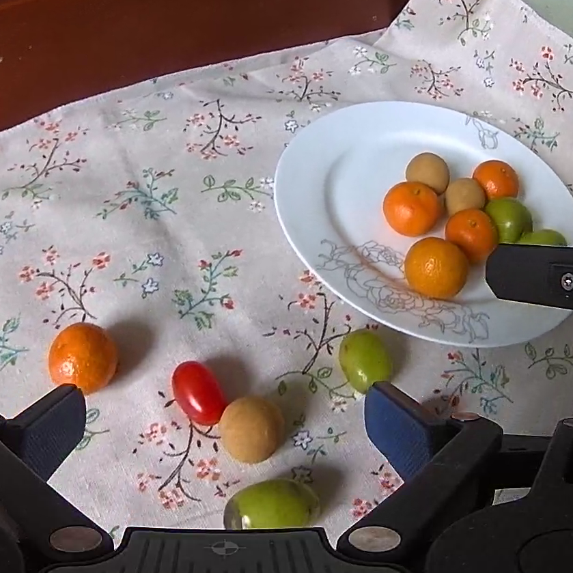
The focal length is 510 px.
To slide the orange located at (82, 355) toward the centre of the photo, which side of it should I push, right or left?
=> Left
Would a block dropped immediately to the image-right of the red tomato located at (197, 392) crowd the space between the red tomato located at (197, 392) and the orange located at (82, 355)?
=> No
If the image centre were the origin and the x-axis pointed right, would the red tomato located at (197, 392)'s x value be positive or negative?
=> Negative
